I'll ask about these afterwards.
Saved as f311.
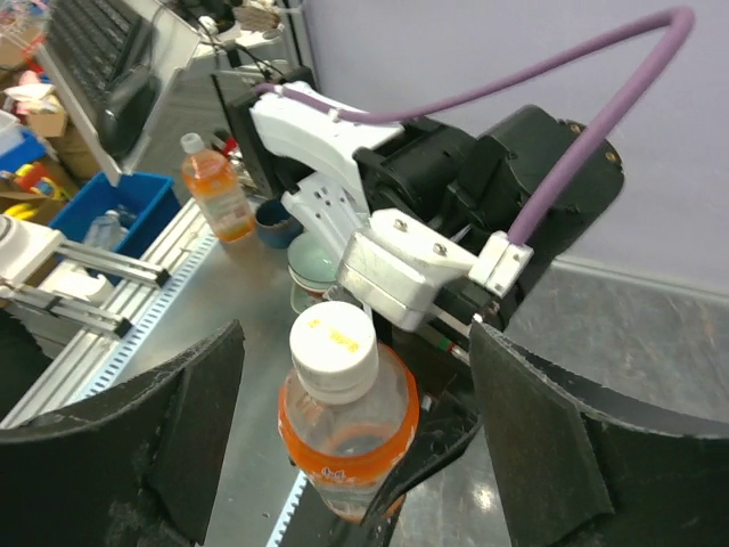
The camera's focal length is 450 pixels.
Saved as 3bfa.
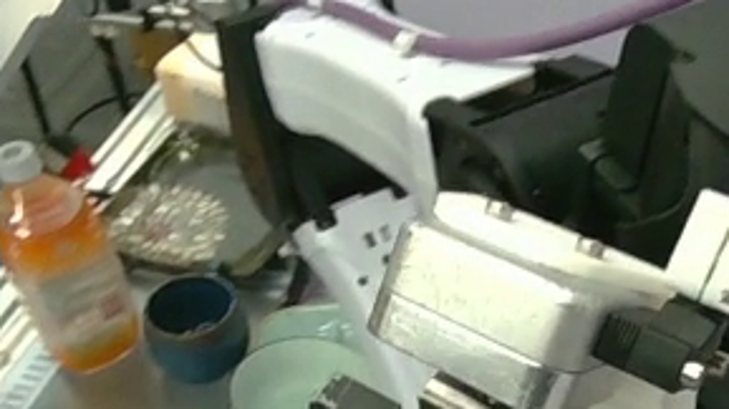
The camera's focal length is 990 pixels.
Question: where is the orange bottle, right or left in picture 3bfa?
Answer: left

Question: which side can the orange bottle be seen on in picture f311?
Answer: left

